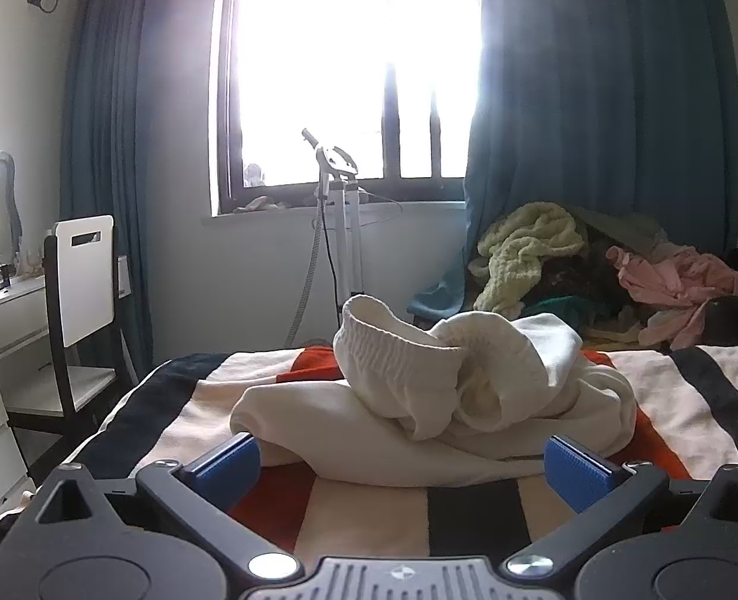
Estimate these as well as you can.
Find the distance between the striped bed near (712, 388) and the spot at (155, 78). A rough figure will do. Don't use digits. (Use "can't see it" if it's out of view.)
=> ninety inches
Point to a white chair. (Use "can't see it" if it's out of view.)
=> (81, 299)
From this vantage point, how far off is the garment steamer stand? A rough figure will do. Don't use digits. (Use "can't see it" if it's out of view.)
=> sixty-seven inches
Which is farther away in this picture, the spot at (166, 327) or the spot at (69, 261)?
=> the spot at (166, 327)
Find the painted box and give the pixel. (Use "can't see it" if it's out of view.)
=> can't see it
Give the pixel coordinates of the crumpled cream sweatshirt. (Use "can't see it" if it's out of view.)
=> (435, 400)
